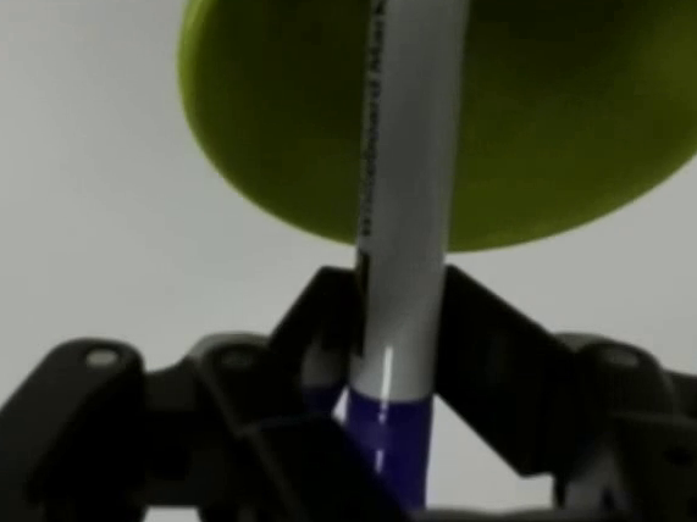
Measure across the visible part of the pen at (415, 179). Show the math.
Actual size ≈ 1.5 cm
Opposite edges: (362, 175), (453, 183)
Size in the image = √((453 - 362)² + (183 - 175)²) = 91 px
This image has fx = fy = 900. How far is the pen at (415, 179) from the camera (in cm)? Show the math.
Distance = focal length × actual size / size in the image = 900 × 1.5 / 91 = 14.8 cm
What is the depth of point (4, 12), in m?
0.26
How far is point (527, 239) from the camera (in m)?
0.17
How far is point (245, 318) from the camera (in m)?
0.38
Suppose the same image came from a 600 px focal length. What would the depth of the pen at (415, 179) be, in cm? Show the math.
Distance = focal length × actual size / size in the image = 600 × 1.5 / 91 = 9.9 cm
